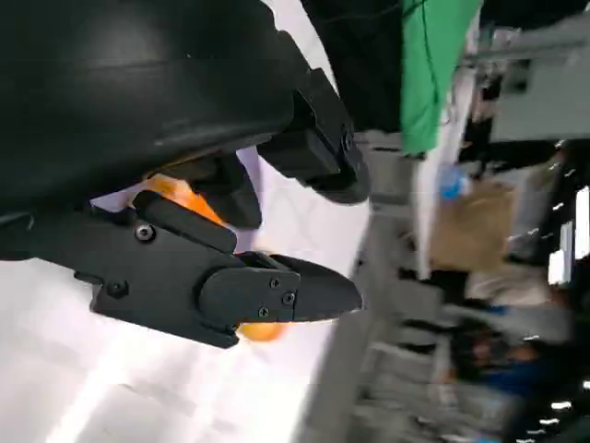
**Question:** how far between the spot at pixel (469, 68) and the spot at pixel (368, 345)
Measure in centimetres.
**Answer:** around 257.2 cm

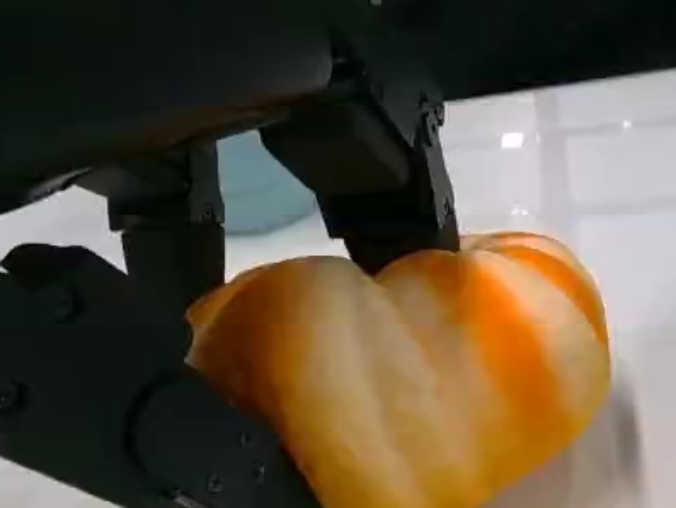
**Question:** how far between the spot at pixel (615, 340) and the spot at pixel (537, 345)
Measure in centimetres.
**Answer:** around 7.9 cm

